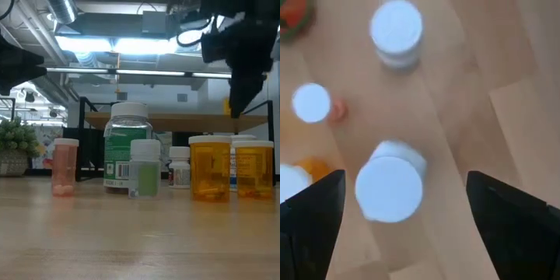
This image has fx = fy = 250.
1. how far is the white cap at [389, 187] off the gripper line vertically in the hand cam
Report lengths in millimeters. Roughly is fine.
Down: 20 mm.
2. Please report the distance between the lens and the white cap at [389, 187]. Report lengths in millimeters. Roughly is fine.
145 mm.
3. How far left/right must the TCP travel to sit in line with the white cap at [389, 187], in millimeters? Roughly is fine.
Left: 8 mm.
